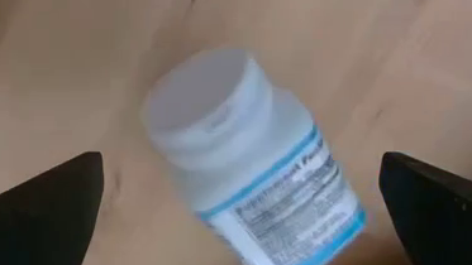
What would it take, sideways and vertically, for the arm to point at the white bottle at (232, 130)? (in millimeters)
Answer: 4 millimetres left, 6 millimetres up
Report the depth value at the white bottle at (232, 130). (in millimeters)
Answer: Around 116 millimetres
